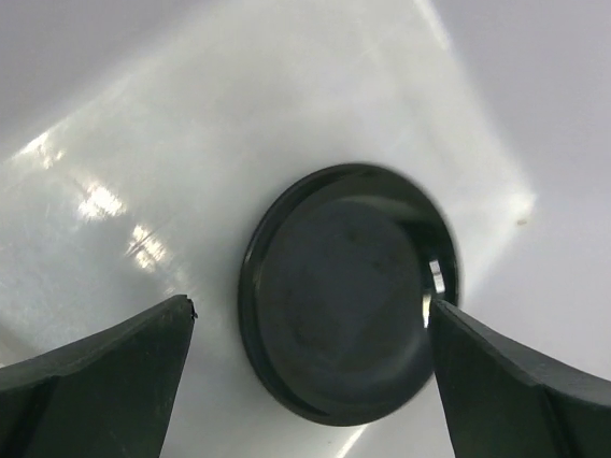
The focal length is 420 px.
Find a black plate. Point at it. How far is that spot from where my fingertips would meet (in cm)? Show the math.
Where the fingertips would meet: pixel (309, 307), depth ≈ 14.9 cm
Black plate: pixel (338, 298), depth ≈ 24.4 cm
Ahead = object depth - fingertip depth = 24.4 - 14.9 = 9.5 cm
Right of the fingertips ≈ 1.3 cm
Down from the fingertips ≈ 0.6 cm
Distance = √(ahead² + right² + down²) = √(9.5² + 1.3² + 0.6²) = 9.6 cm
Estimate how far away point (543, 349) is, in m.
0.248
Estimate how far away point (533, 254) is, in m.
0.305
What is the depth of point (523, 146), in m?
0.308
